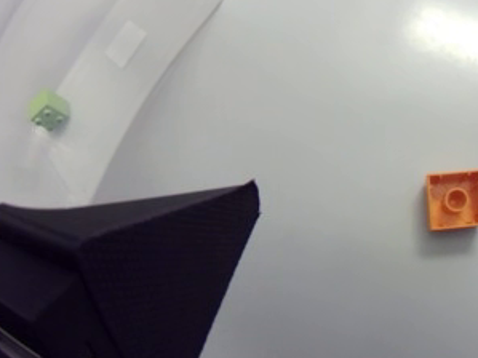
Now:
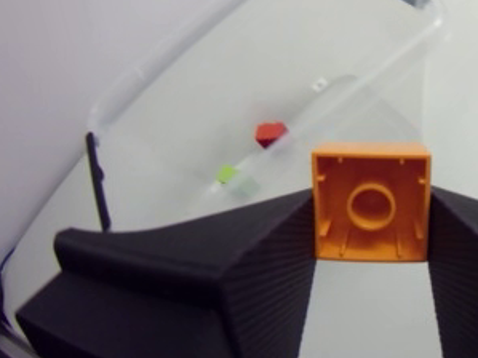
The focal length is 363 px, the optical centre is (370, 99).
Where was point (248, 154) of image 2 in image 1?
[62, 81]
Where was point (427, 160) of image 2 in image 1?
moved
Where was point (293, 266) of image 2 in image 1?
on the gripper
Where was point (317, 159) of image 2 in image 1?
moved
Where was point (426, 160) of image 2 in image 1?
moved
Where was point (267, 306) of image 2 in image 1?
on the gripper
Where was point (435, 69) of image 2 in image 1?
out of view
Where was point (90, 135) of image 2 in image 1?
out of view
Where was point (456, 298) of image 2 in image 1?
on the gripper
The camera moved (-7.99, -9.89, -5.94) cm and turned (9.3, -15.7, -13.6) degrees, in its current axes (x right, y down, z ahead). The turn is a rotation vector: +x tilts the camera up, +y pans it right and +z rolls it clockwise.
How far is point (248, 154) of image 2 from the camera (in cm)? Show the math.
In image 1: (62, 81)
Lens distortion: too large to triangulate
Estimated depth: about 41.8 cm
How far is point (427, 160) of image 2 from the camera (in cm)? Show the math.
In image 1: it moved, so can't triangulate
Estimated depth: about 9.8 cm
